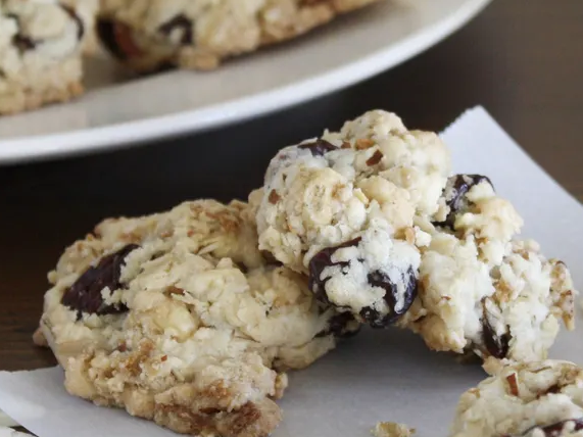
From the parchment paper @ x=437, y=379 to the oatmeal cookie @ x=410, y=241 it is 3.3 centimeters.
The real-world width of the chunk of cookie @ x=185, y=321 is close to 5.8 centimeters.
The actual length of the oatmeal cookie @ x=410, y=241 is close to 7.0 centimeters.
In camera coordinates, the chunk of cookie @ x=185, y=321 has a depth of 45.9 centimeters.
